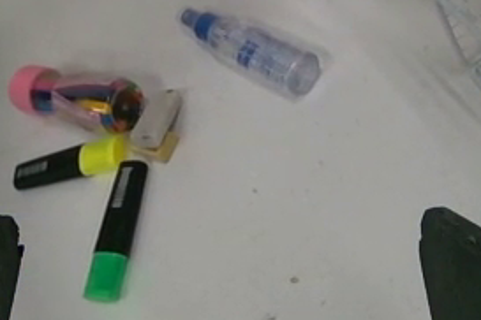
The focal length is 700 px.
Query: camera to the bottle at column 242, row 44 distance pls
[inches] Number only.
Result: 20.1
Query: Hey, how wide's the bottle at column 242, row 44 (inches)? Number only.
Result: 1.3
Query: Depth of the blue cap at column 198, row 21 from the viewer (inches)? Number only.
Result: 20.8
